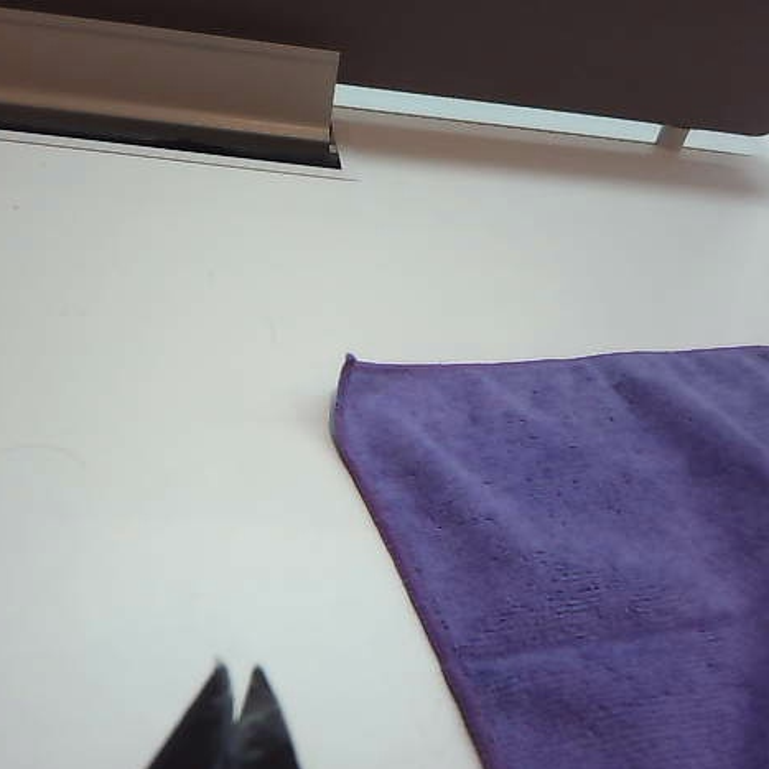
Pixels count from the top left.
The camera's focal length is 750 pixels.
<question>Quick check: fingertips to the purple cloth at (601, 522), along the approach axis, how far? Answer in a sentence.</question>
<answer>Looking down the gripper's axis, the fingertips are behind the purple cloth by 14.9 cm.</answer>
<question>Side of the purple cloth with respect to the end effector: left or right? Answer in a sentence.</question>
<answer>Measured against the claw, the purple cloth lies right.</answer>
